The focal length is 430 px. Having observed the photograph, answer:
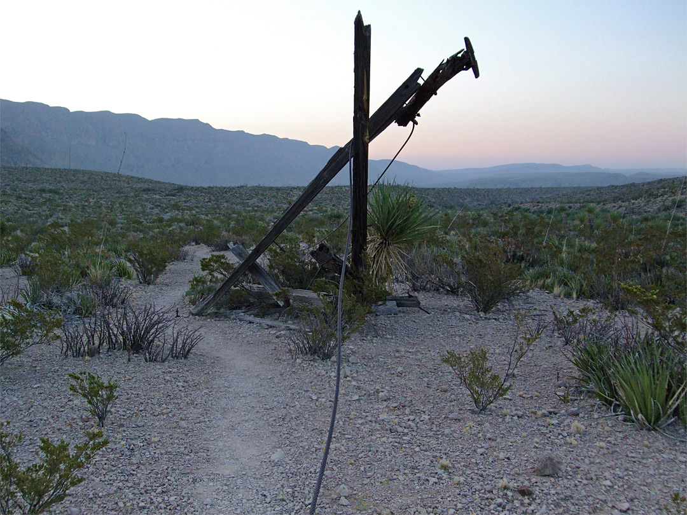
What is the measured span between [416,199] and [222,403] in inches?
151

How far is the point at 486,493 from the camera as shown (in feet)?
8.75

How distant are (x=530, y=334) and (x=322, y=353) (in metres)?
2.52

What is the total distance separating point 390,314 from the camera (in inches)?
253

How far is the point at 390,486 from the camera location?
283cm

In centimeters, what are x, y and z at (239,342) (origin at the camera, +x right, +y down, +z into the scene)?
(-138, 113, 569)

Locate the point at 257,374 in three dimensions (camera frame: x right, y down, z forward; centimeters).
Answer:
(-94, 128, 468)

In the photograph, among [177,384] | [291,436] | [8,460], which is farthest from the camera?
[177,384]

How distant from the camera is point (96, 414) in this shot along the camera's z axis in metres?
3.33

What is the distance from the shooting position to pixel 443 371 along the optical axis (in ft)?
15.3

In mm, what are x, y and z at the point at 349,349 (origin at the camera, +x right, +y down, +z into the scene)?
(75, 1142, 5312)

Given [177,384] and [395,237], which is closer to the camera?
[177,384]

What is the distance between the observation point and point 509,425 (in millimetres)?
3492

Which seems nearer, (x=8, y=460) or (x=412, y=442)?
(x=8, y=460)

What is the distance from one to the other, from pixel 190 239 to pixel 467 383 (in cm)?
1313

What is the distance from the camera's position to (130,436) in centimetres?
326

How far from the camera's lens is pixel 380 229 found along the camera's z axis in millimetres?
6262

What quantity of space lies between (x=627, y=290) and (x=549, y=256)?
5.63 metres

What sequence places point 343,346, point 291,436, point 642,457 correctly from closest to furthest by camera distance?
point 642,457
point 291,436
point 343,346

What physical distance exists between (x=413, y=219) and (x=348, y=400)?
3.03 m

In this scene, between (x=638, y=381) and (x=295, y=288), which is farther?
(x=295, y=288)

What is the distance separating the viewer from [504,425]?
350 cm

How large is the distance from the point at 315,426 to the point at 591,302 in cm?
567
